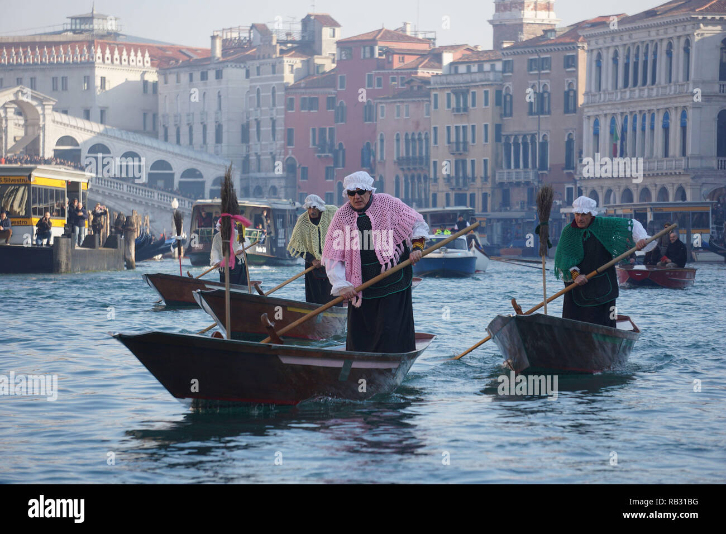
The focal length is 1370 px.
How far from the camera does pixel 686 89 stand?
5566 cm

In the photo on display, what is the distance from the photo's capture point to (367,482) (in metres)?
8.07

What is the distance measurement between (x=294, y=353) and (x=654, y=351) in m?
6.74

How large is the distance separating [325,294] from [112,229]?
27.6m

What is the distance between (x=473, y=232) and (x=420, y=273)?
8.33 m

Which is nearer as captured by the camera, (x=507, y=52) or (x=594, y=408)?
(x=594, y=408)

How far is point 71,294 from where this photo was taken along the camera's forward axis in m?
25.0

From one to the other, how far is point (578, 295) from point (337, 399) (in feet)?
9.83

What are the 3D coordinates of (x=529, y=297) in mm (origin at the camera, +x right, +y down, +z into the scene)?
(3356, 613, 27484)

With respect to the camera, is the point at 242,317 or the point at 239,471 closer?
the point at 239,471

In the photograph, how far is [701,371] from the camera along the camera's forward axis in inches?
535

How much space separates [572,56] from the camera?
2576 inches

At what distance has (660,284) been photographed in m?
27.4

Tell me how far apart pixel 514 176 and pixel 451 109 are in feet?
22.2

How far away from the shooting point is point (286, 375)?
10000 millimetres

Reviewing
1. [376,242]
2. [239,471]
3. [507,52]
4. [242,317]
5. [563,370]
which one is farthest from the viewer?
[507,52]

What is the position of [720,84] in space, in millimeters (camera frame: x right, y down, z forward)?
(14451, -7378, 55250)

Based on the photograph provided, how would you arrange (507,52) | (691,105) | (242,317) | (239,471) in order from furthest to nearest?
(507,52)
(691,105)
(242,317)
(239,471)

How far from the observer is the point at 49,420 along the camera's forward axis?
33.8ft

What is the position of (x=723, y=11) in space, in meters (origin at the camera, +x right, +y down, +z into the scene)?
(14.49, -10.27, 54.88)

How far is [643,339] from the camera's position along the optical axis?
16734mm

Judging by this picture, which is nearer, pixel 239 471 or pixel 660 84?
pixel 239 471

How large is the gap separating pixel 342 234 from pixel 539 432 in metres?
2.07
